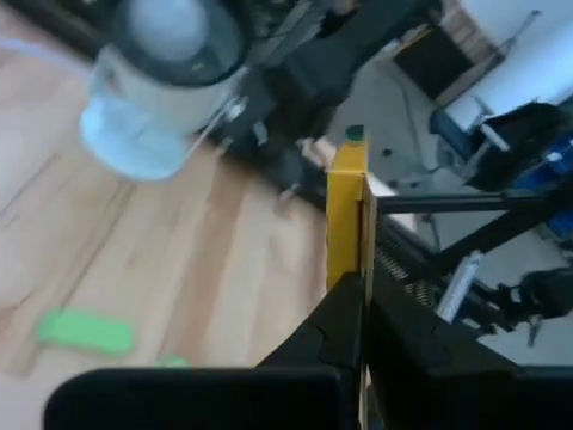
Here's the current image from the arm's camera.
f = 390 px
Before I do anything, I need to know how wide the green block near (75, 329) is. [cm] Leave out the unit.
2.4
